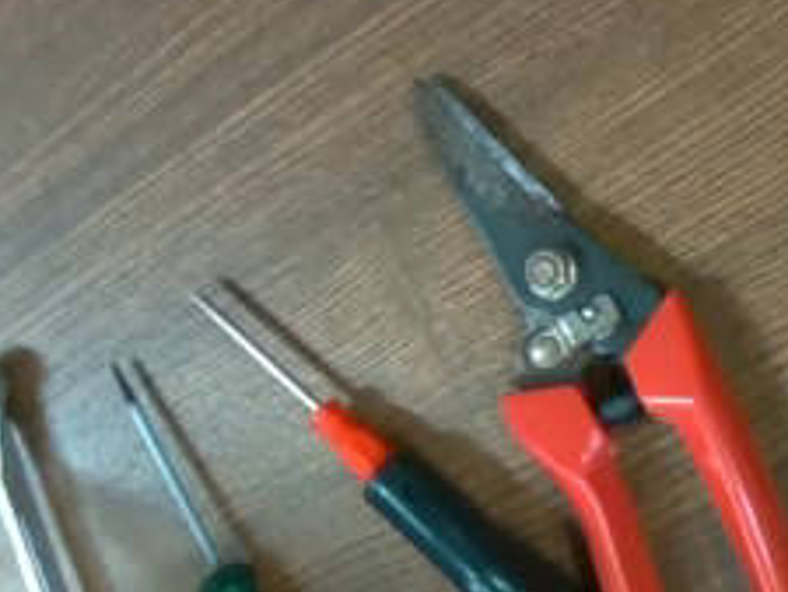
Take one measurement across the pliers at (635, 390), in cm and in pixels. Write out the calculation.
Physical size ≈ 4.9 cm
Opposite edges: (518, 442), (711, 358)
Size in the image = √((711 − 518)² + (442 − 358)²) = 210 px
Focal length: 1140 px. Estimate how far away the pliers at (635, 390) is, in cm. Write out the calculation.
Depth = focal length × physical size ÷ size in the image = 1140 × 4.9 ÷ 210 = 26.6 cm
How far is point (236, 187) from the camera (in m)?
0.299
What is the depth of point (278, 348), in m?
0.300
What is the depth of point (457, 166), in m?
0.275
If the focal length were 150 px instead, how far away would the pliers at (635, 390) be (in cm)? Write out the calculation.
Depth = focal length × physical size ÷ size in the image = 150 × 4.9 ÷ 210 = 3.5 cm
